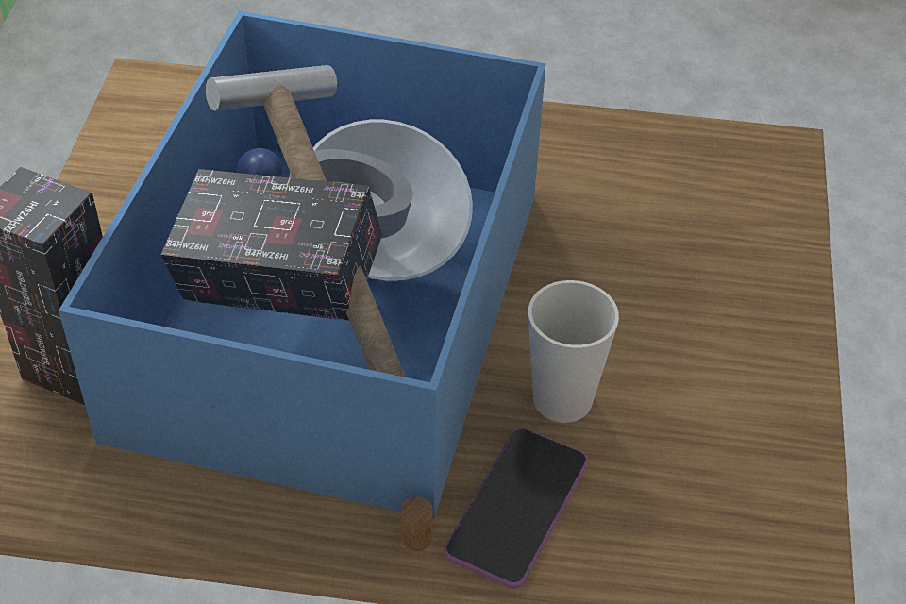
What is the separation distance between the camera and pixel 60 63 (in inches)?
120.04

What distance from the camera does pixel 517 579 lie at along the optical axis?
110.6 centimetres

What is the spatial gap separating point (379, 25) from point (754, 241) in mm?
1932

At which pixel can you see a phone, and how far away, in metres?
[516,508], 1.151 metres

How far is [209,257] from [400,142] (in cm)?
27.1

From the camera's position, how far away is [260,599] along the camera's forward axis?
2169 mm

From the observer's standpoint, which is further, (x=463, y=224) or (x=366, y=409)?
(x=463, y=224)

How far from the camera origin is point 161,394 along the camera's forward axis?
1.12 meters

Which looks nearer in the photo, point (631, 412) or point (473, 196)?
point (631, 412)

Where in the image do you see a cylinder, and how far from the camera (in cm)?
(416, 523), 110.2 cm

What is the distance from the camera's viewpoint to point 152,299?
1245 millimetres

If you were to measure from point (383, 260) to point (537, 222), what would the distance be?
194mm

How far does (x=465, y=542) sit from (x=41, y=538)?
1.128ft

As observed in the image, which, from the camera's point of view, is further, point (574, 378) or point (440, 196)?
point (440, 196)

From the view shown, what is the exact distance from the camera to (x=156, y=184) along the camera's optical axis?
3.937 feet

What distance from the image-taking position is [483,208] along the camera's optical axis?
139.9cm

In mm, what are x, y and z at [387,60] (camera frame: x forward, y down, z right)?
(1326, -229, -62)

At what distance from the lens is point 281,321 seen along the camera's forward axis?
1.29m

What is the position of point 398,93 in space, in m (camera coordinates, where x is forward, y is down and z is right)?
(1.352, -0.202, -0.053)
